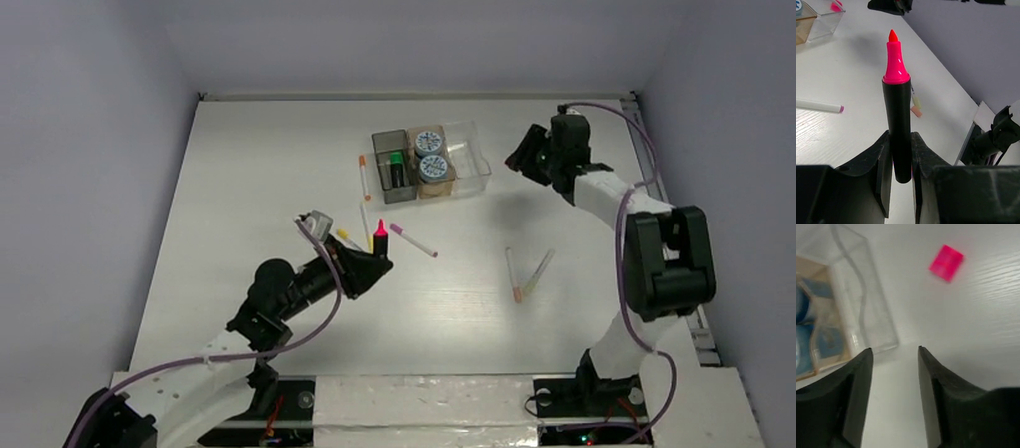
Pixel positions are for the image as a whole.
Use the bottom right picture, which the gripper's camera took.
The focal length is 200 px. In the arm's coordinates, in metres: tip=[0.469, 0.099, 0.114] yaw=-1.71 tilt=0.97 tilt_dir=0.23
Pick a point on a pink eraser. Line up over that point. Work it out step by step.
Pink eraser: pixel (946, 263)
Where the gripper would land: (937, 342)
Offset right in the picture ≈ 0.015 m
Offset up in the picture ≈ 0.084 m
Picture right, in the arm's axes = (cos(yaw), sin(yaw)) = (cos(-1.71), sin(-1.71)) = (-0.139, -0.990)
Picture up, in the arm's axes = (-sin(yaw), cos(yaw)) = (0.990, -0.139)
Move = offset right × picture right + offset up × picture up = 0.015 × (-0.139, -0.990) + 0.084 × (0.990, -0.139) = (0.081, -0.027) m
Target = tip + move = (0.469, 0.099) + (0.081, -0.027) = (0.550, 0.072) m
Length of the move = √(0.081² + (-0.027)²) = 0.085 m
Lined up before moving (within 0.02 m)? 0.085 ≥ 0.02, so no
